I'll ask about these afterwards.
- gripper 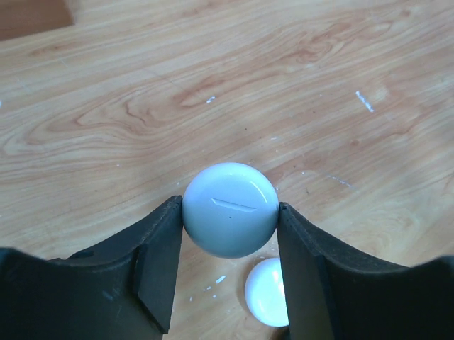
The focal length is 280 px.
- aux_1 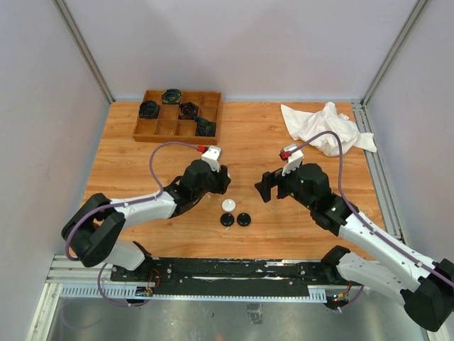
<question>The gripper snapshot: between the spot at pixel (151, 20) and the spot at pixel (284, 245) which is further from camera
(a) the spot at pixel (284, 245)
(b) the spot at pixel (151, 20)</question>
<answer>b</answer>
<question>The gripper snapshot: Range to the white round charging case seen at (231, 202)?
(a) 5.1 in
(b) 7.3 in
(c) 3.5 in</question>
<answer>a</answer>
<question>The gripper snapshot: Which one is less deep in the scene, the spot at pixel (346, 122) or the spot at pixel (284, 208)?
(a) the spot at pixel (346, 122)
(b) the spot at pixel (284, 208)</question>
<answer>b</answer>
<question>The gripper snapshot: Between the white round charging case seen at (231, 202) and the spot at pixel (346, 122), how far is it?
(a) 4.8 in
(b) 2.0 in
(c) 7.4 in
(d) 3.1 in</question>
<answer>c</answer>
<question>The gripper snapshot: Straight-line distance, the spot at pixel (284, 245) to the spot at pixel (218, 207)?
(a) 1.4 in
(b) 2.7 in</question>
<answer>a</answer>
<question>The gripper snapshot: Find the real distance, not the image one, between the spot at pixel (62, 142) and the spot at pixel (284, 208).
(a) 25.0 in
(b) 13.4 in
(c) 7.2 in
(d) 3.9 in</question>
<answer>c</answer>
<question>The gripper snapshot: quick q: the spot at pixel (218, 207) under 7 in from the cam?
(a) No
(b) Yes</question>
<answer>b</answer>
